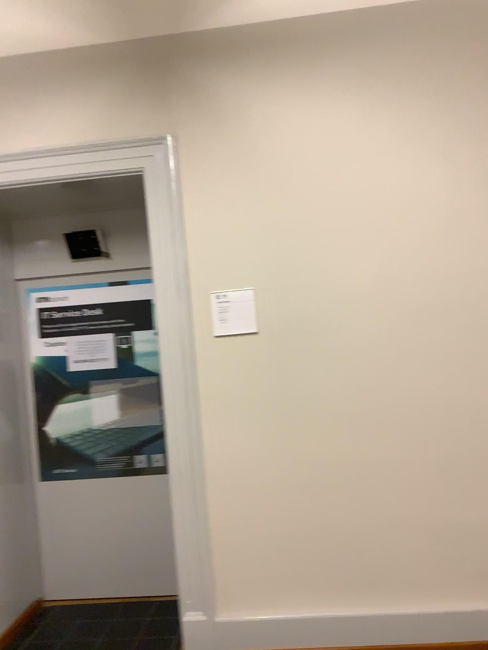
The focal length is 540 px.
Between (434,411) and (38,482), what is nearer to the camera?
(434,411)

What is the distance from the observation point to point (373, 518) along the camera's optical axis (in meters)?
2.51

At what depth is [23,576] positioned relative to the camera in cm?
307

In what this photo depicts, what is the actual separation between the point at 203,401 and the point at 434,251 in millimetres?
1294

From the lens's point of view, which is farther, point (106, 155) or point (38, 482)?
point (38, 482)

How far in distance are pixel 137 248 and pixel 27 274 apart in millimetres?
697

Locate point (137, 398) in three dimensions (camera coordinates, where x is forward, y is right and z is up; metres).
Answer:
(3.26, -0.64, -0.49)

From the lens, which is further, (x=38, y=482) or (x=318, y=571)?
(x=38, y=482)

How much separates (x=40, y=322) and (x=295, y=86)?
2015mm

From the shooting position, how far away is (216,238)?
8.52 feet

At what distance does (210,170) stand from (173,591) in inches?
96.7

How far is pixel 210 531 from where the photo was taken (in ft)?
8.45

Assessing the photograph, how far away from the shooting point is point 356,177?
2543 mm

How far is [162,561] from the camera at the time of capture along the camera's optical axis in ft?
10.6

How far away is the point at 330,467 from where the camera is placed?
2.53m

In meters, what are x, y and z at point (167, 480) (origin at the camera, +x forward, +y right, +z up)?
(2.73, -0.38, -0.82)

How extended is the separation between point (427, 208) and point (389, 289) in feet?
1.37

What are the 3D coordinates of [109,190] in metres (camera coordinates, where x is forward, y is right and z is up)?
(2.89, -0.72, 0.68)

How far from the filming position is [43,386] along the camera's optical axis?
331 centimetres

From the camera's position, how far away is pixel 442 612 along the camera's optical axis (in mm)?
2451

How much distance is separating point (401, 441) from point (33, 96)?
2446 millimetres
